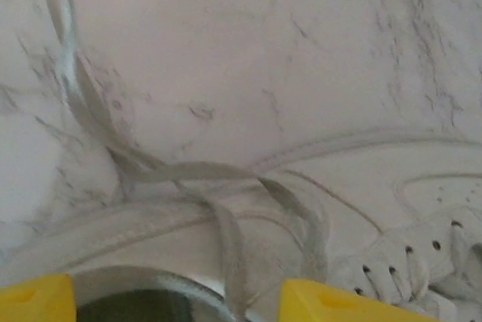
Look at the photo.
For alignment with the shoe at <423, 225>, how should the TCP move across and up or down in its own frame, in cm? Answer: It's 9.9 centimetres to the right and 4.1 centimetres down.
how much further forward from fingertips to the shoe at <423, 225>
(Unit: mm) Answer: About 80 millimetres along the axis.
